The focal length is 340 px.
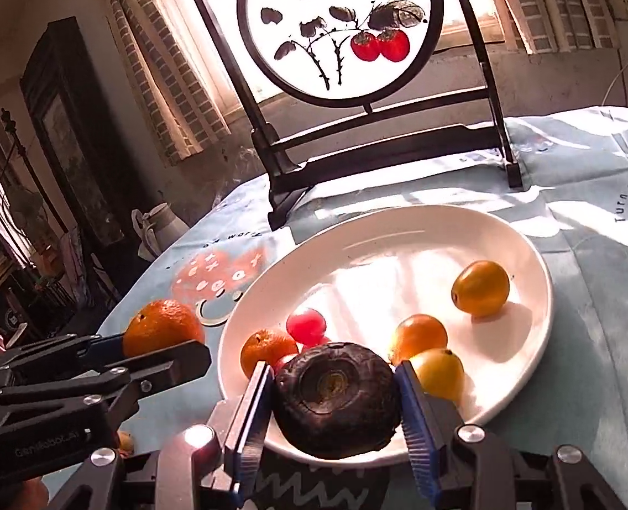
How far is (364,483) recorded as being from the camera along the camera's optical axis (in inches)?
6.21

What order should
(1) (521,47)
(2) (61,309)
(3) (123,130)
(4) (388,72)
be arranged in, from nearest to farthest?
(4) (388,72) → (1) (521,47) → (3) (123,130) → (2) (61,309)

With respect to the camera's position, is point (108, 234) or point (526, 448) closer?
point (526, 448)

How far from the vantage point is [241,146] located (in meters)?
1.269

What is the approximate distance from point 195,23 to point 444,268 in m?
1.425

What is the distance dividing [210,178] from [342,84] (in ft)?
3.585

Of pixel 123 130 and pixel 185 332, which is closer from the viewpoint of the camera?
pixel 185 332

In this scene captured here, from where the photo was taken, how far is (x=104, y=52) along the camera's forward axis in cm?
118.3

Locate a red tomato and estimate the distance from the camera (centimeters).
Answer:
(307, 326), 25.4 centimeters

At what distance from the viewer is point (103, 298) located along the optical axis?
1750 mm

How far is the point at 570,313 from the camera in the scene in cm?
17.9

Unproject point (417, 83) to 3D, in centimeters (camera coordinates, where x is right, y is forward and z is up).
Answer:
(30.5, 92.0, 53.5)

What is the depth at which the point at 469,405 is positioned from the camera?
0.163m

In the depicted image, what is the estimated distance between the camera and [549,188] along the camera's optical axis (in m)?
0.303

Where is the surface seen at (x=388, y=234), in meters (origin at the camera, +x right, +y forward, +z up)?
(0.074, 0.334, 0.021)

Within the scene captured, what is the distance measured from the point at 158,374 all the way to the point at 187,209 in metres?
1.562

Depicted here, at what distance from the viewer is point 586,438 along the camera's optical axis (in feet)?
0.372

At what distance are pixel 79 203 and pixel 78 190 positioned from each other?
9.1 cm

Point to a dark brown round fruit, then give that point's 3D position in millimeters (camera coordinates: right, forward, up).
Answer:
(336,399), at (7, 105, -48)
